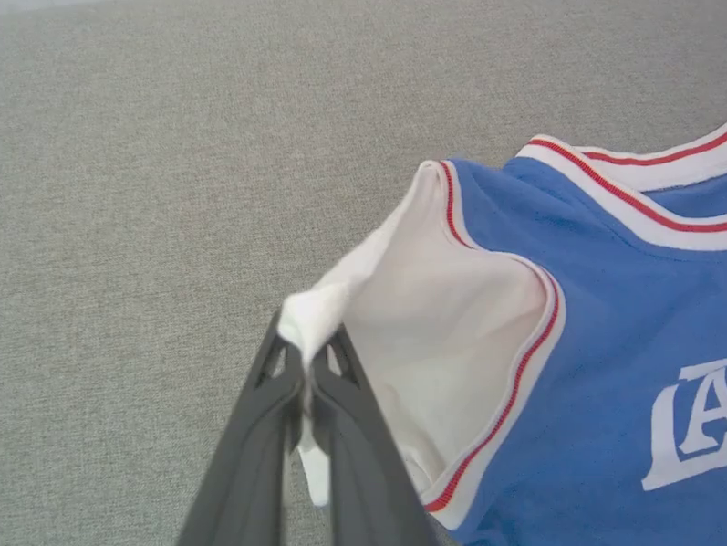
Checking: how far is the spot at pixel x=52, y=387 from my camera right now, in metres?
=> 0.185 m
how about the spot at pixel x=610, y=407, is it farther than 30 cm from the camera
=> No
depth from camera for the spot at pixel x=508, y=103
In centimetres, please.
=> 27.1 cm
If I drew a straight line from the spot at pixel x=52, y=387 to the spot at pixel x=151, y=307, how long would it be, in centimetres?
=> 5.4 cm
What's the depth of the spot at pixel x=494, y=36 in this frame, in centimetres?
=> 30.5 cm
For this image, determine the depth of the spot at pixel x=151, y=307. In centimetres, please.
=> 20.1 cm
